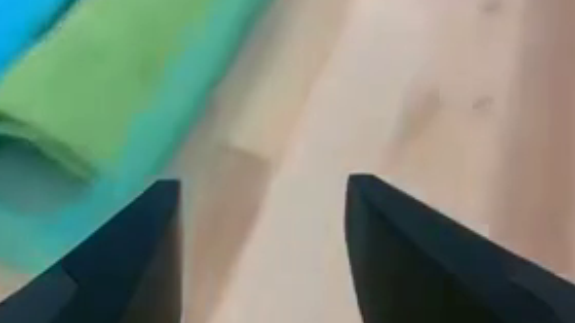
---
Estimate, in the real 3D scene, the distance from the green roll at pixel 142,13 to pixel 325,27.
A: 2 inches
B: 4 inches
B: 4 inches
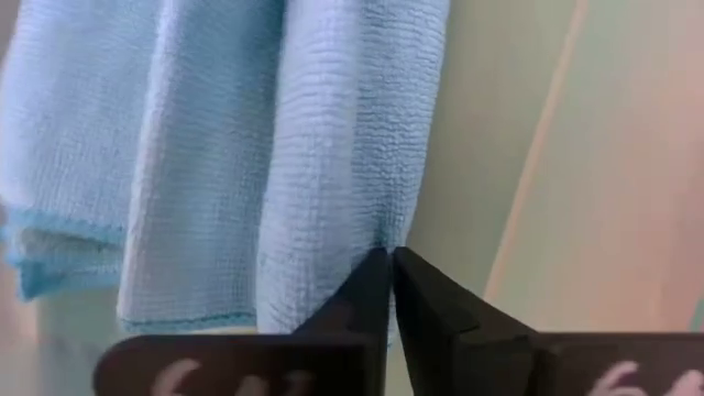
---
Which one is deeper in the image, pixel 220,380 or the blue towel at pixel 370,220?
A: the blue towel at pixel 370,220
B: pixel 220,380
A: the blue towel at pixel 370,220
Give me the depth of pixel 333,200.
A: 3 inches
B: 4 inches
B: 4 inches
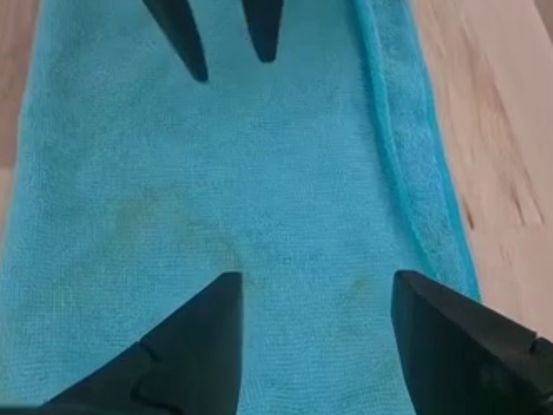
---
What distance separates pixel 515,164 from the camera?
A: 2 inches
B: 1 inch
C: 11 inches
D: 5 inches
C: 11 inches
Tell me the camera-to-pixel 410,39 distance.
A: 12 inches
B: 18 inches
A: 12 inches
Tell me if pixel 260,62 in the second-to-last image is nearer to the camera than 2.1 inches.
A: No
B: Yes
A: No
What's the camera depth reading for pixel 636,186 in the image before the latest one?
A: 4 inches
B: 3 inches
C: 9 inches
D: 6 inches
A: 4 inches
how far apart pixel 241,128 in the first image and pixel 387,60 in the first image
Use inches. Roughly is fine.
4 inches.
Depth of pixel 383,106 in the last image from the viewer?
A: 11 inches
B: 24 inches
A: 11 inches
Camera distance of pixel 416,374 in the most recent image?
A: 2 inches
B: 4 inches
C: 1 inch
B: 4 inches
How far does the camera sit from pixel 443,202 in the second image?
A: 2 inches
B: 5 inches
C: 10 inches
B: 5 inches
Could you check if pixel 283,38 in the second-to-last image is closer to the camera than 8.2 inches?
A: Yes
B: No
A: Yes
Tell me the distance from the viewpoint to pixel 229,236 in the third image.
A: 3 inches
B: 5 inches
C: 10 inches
C: 10 inches
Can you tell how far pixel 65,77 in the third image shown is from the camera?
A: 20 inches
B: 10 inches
B: 10 inches
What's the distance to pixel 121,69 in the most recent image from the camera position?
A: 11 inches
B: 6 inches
A: 11 inches
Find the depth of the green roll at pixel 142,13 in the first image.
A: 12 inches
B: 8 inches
A: 12 inches
